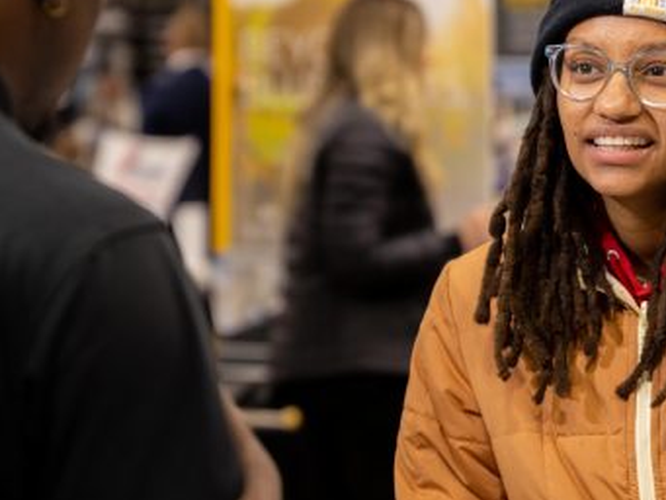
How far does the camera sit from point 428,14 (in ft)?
19.6

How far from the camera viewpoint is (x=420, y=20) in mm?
4761

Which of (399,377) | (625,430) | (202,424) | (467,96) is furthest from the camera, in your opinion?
(467,96)

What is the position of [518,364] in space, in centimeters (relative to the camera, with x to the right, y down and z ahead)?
(16, 10, 196)

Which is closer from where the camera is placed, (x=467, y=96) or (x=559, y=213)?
(x=559, y=213)

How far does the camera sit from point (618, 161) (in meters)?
1.97

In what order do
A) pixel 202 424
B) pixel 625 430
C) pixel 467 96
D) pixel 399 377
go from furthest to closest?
pixel 467 96, pixel 399 377, pixel 625 430, pixel 202 424

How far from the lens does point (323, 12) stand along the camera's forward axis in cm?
605

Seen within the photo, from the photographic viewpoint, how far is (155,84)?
32.3 ft

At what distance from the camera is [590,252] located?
2013 mm

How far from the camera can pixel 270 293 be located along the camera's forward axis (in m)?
6.17

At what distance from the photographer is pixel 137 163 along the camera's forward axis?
22.2 feet

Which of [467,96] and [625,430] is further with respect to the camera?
[467,96]

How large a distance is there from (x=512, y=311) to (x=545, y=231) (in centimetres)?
10

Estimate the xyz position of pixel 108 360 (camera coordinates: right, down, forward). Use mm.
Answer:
(-117, 58, 1162)

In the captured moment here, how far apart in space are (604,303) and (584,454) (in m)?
0.14

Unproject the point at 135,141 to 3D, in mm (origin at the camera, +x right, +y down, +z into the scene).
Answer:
(-612, -337, 6926)

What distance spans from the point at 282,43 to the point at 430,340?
4.07 m

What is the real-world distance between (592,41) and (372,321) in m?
2.69

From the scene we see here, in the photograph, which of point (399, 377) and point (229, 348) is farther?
point (229, 348)

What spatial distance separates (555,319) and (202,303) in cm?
74

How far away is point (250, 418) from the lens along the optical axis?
5.13 m

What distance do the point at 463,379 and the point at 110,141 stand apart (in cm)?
502
